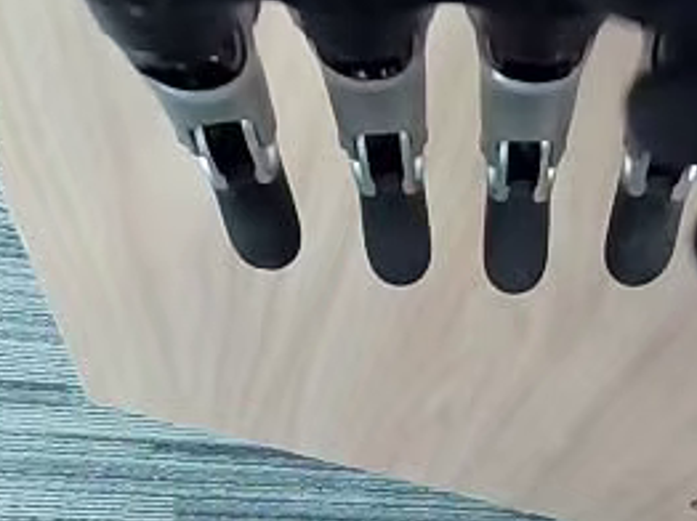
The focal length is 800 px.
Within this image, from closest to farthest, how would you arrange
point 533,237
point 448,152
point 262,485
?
point 533,237, point 448,152, point 262,485

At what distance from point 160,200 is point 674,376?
0.782 feet

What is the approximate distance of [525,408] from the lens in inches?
16.78

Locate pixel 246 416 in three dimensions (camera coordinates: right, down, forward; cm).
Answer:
(-6.4, 9.9, 52.2)

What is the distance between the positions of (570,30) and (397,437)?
0.404 metres

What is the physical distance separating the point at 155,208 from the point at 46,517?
1.049 feet

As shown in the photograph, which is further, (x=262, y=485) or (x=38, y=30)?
(x=262, y=485)

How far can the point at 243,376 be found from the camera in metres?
0.472

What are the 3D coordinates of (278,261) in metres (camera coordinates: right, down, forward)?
(-0.015, 0.001, 0.191)

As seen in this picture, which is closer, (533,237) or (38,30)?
(533,237)

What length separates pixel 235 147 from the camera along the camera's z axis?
15.5 centimetres

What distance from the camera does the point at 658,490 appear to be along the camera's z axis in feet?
1.563

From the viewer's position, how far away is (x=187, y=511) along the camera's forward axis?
0.587 m

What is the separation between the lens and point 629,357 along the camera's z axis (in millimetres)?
358

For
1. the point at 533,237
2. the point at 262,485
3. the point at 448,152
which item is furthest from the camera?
the point at 262,485

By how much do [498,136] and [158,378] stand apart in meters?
0.388

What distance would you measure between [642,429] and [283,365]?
0.200m

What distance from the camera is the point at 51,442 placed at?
60.6cm

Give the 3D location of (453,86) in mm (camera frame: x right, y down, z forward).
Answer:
(34, -53, 263)

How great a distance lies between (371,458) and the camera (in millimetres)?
539

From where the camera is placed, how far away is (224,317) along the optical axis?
42.2 centimetres

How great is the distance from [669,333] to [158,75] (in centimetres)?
26.8
